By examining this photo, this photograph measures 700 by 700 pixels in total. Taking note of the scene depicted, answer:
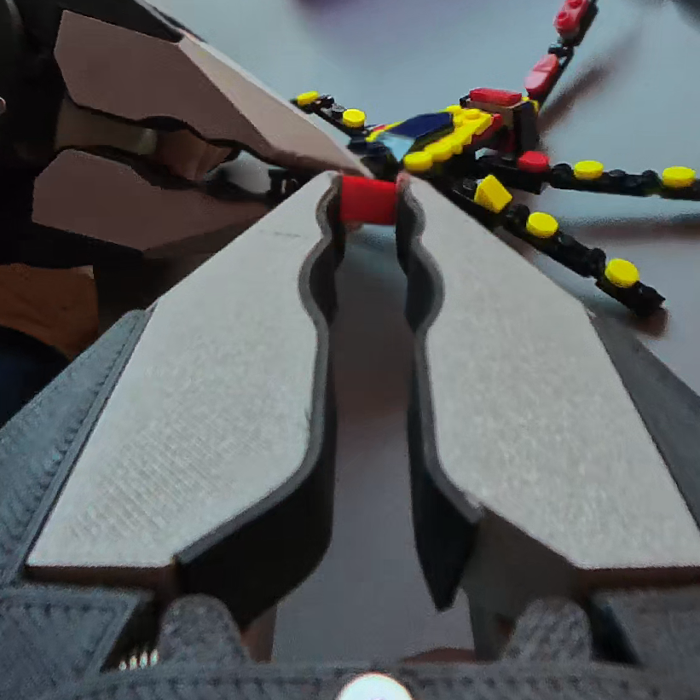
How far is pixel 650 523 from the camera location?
7.1cm

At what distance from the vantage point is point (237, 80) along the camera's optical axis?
0.579 feet

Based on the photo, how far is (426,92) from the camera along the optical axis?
0.269 meters

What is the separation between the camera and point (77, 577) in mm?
68

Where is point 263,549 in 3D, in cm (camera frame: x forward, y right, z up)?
(7.2, -0.8, -1.9)

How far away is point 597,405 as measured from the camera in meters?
0.082

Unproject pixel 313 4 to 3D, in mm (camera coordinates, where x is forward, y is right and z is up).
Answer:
(359, -19, 196)

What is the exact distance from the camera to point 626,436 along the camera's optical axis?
0.259 ft

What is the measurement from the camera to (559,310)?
96 millimetres

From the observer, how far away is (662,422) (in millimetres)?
80

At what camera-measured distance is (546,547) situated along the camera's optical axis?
0.069 meters

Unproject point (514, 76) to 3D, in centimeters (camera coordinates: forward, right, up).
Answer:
(24.7, 6.4, 10.7)
